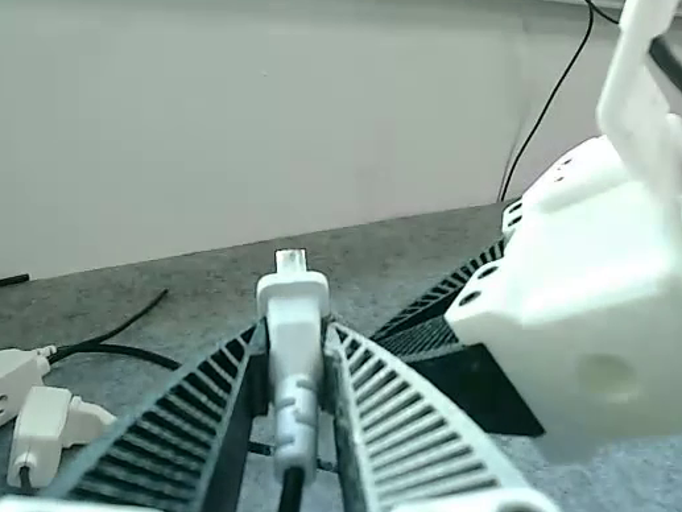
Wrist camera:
* **closest to lens, the surface at x=53, y=500 or the white two-prong plug at x=293, y=320:** surface at x=53, y=500
* **sensor-to-surface at x=145, y=305 distance (cm):** 44.4
* **the surface at x=342, y=368 z-depth (cm):** 11.1
* **estimated depth of the surface at x=23, y=420 (cm):** 26.8
* **shallower of the surface at x=525, y=352 and the surface at x=599, y=60:** surface at x=525, y=352
